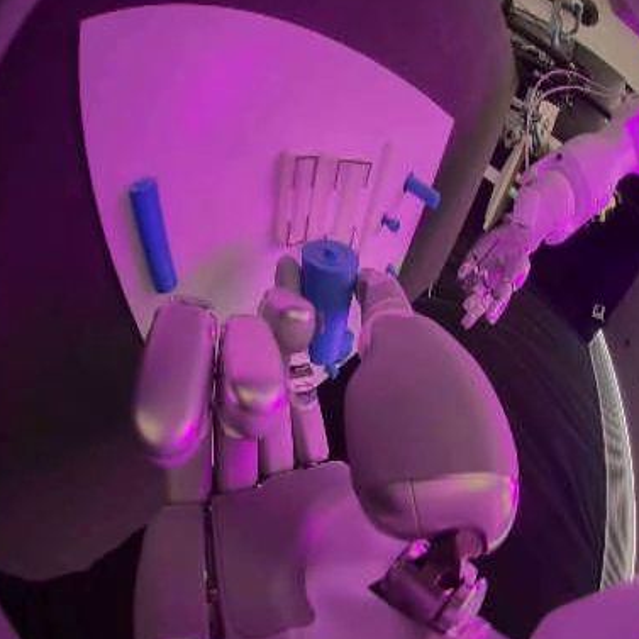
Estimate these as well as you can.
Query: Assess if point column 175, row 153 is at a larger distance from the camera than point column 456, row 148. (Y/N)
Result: N
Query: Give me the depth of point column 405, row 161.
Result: About 23.5 cm
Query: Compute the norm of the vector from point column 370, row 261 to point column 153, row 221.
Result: About 25.9 cm
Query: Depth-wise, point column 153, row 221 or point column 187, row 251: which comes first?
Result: Point column 153, row 221
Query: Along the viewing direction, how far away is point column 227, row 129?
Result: About 10.4 cm
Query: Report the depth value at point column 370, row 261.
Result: About 30.2 cm
